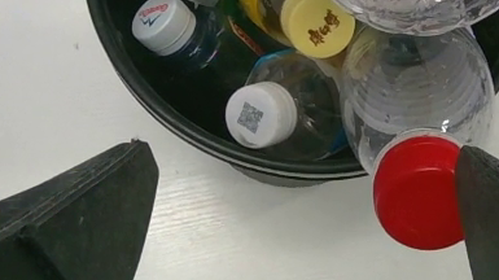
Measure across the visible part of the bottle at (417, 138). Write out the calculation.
Real span ≈ 5.0 cm
Edge pixels: (348, 138), (484, 139)
Span in pixels = √((484 − 348)² + (139 − 138)²) = 136 px
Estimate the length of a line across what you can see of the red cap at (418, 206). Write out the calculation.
Real span ≈ 3.3 cm
Edge pixels: (415, 138), (420, 249)
Span in pixels = √((420 − 415)² + (249 − 138)²) = 111 px
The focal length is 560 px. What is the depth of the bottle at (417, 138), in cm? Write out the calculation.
Depth = focal length × real span ÷ span in pixels = 560 × 5.0 ÷ 136 = 20.6 cm
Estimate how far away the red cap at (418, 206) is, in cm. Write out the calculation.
Depth = focal length × real span ÷ span in pixels = 560 × 3.3 ÷ 111 = 16.6 cm
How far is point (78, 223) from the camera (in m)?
0.104
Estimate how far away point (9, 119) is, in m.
0.520
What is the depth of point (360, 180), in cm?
53.1
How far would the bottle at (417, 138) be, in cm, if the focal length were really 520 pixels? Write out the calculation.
Depth = focal length × real span ÷ span in pixels = 520 × 5.0 ÷ 136 = 19.1 cm
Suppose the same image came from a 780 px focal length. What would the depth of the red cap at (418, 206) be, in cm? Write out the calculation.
Depth = focal length × real span ÷ span in pixels = 780 × 3.3 ÷ 111 = 23.2 cm
